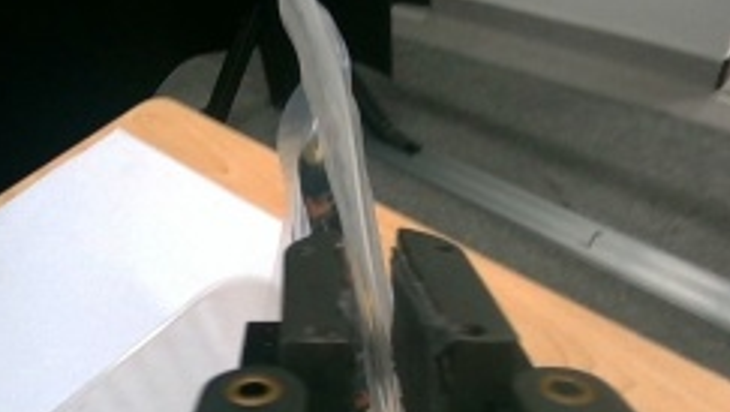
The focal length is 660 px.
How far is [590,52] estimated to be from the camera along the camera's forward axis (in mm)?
1679

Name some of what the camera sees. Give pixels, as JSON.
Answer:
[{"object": "thin bag film", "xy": [322, 55]}]

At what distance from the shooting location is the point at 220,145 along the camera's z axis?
532 mm

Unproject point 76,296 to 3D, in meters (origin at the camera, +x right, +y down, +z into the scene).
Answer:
(-0.188, 0.059, 0.409)

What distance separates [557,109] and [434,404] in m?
1.546

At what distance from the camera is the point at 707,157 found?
1387mm

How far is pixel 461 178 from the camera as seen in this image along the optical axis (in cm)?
141.5

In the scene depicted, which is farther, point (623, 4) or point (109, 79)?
point (623, 4)

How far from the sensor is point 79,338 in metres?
0.384

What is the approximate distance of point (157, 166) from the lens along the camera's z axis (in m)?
0.497

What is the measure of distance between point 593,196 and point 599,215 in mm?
51

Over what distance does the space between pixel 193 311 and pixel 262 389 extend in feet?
0.739

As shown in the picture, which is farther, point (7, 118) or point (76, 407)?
point (7, 118)

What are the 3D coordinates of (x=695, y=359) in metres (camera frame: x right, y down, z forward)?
(0.522, 0.245, 1.064)

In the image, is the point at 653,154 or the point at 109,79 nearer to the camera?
the point at 109,79

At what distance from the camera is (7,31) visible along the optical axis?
1019mm

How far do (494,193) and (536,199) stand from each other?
8.3cm

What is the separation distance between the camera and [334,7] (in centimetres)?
138.9
